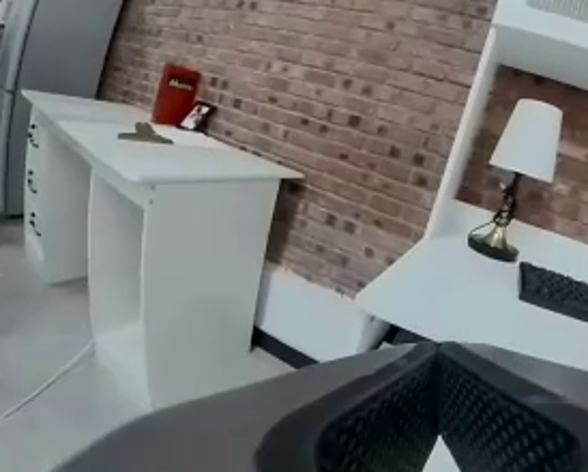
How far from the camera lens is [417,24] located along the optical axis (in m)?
0.86

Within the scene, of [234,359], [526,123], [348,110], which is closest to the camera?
[526,123]

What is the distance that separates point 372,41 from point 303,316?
40.99 inches

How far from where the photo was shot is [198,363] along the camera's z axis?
3.697ft

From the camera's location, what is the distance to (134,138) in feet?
3.25

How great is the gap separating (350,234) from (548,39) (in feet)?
2.81

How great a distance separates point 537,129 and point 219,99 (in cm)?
125.0

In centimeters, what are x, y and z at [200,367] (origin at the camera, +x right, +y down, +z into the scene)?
(-32.8, 43.8, 114.6)

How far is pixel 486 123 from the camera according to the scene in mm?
799

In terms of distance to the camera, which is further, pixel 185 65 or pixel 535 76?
pixel 185 65

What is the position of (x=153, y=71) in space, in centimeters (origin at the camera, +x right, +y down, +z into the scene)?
(-78.1, -80.4, 165.0)

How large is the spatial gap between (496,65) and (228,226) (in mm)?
907

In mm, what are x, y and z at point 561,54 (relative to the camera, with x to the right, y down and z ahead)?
(551, -401, 467)

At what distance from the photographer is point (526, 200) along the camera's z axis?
0.77m

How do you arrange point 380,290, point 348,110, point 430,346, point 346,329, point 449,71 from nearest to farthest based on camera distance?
point 430,346 → point 380,290 → point 449,71 → point 348,110 → point 346,329

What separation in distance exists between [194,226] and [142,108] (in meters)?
1.18

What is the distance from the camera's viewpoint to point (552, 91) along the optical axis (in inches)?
25.98

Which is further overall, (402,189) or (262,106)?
(262,106)

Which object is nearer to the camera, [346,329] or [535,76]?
[535,76]

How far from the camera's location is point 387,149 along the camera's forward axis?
999mm

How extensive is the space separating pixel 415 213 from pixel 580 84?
641mm

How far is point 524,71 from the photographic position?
696mm

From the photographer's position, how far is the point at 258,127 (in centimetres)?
128.4
